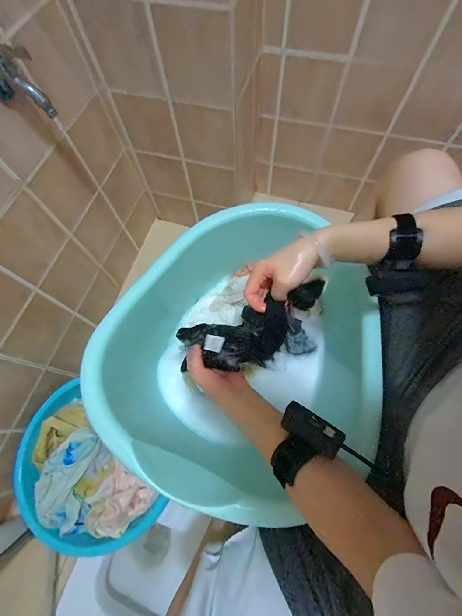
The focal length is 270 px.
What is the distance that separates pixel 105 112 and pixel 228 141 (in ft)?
0.999

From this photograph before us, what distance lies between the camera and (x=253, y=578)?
0.338m

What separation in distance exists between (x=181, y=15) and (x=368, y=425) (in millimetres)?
722

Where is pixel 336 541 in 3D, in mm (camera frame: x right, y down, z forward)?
(110, 243, 284)

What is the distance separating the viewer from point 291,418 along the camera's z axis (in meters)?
0.338

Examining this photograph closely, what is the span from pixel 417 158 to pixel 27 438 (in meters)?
0.942

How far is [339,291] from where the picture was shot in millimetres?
602

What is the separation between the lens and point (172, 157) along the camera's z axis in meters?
0.725

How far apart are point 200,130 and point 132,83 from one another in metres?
0.162

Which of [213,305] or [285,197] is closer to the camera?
[213,305]

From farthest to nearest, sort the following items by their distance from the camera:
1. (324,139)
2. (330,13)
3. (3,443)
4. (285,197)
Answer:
(285,197), (324,139), (3,443), (330,13)

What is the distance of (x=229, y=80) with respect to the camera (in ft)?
1.731

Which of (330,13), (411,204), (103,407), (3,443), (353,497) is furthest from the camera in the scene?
(3,443)

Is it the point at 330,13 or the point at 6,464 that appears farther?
the point at 6,464

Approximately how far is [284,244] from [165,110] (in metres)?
0.404

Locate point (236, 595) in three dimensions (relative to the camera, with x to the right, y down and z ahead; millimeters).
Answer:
(7, 337, 321)

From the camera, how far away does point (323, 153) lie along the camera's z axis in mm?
823

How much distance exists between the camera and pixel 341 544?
28.1cm

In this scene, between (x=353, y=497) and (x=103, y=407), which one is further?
(x=103, y=407)

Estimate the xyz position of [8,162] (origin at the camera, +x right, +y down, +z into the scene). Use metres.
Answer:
(-0.388, -0.253, 0.477)

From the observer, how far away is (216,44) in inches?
18.80

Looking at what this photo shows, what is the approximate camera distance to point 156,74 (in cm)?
54.7

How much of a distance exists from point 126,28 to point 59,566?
3.949 ft
